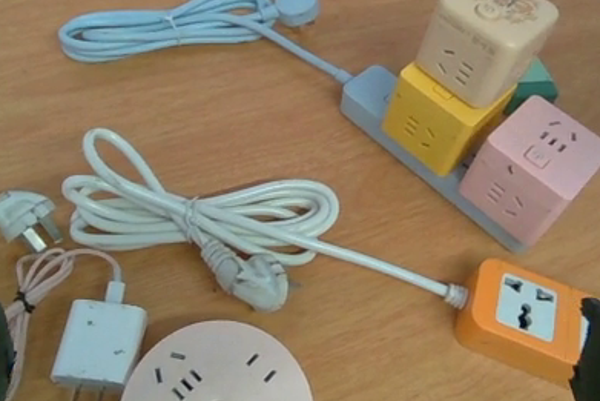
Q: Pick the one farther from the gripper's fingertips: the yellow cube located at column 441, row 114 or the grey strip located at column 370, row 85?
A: the grey strip
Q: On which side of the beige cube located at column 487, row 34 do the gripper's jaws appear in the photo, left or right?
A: left
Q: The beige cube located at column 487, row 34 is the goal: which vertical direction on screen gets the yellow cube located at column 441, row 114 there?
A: up
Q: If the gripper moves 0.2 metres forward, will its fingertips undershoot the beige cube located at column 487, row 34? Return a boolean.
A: true
